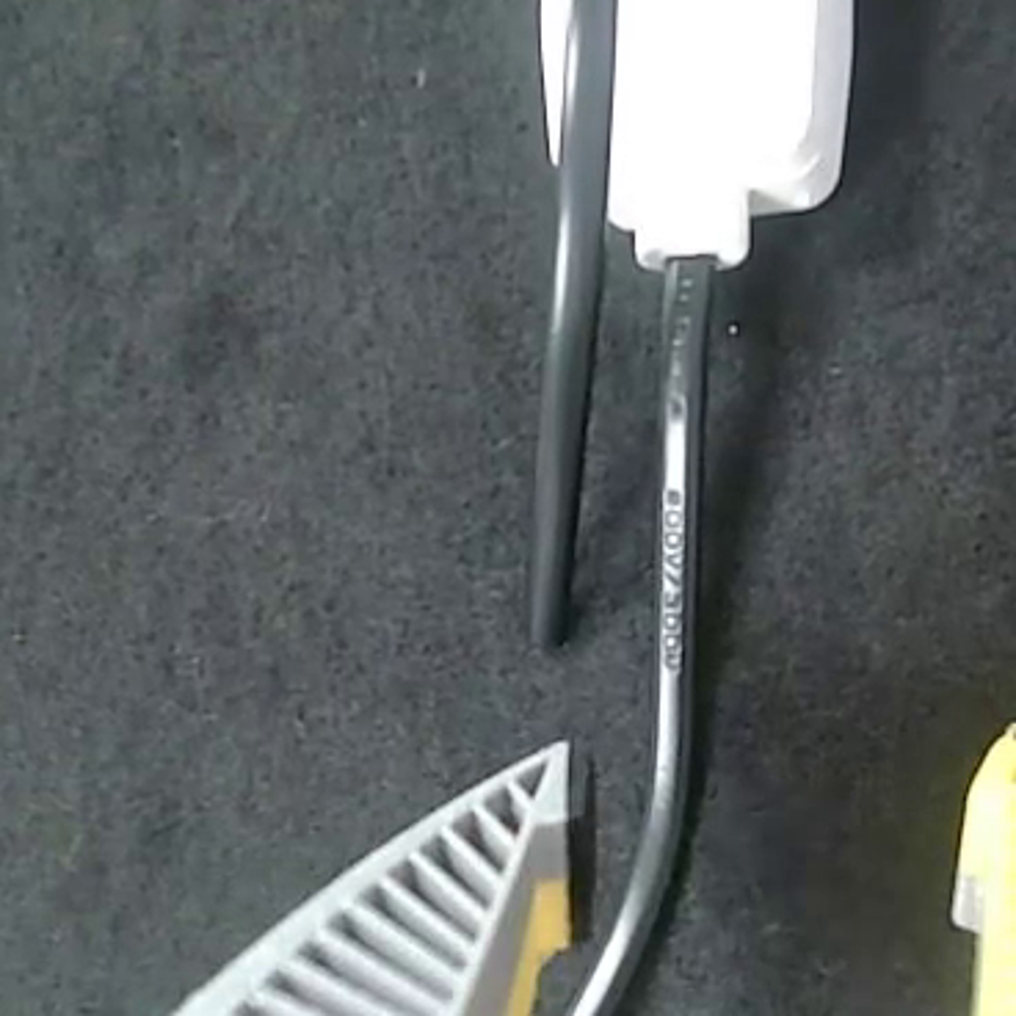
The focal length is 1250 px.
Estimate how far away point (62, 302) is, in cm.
17.5
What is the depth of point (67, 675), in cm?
17.1
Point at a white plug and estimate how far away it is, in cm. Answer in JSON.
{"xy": [733, 70], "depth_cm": 12.5}
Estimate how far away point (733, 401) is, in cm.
14.1
